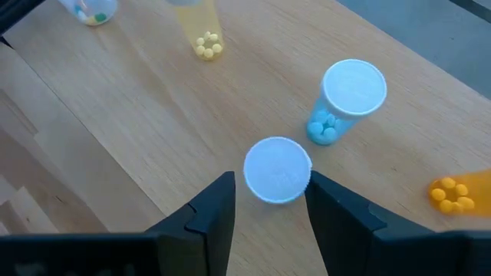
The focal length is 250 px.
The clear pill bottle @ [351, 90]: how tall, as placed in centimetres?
6.2
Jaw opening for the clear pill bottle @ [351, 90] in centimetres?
2.3
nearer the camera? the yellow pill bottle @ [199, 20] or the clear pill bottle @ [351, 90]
clear pill bottle
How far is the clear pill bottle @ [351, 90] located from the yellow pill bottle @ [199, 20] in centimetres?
9.6
